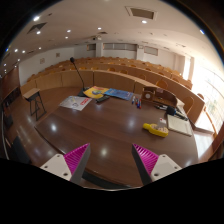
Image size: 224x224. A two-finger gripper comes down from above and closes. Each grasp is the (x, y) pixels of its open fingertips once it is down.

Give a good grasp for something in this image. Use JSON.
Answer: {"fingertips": [[156, 120], [165, 129]]}

